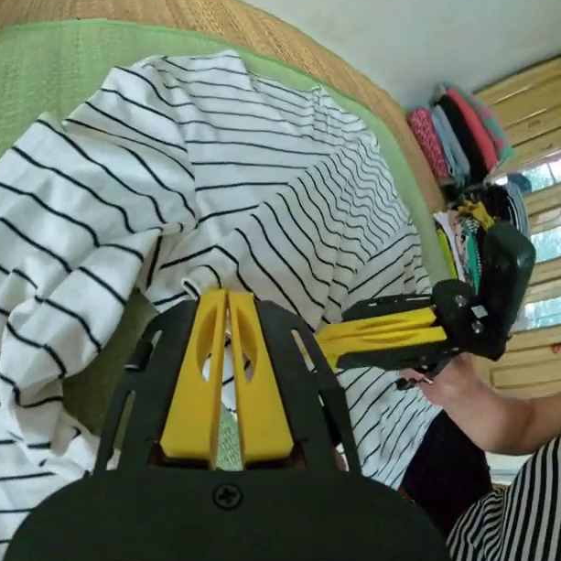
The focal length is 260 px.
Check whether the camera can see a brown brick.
nope

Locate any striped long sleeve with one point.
(224, 157)

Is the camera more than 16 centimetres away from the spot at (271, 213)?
yep

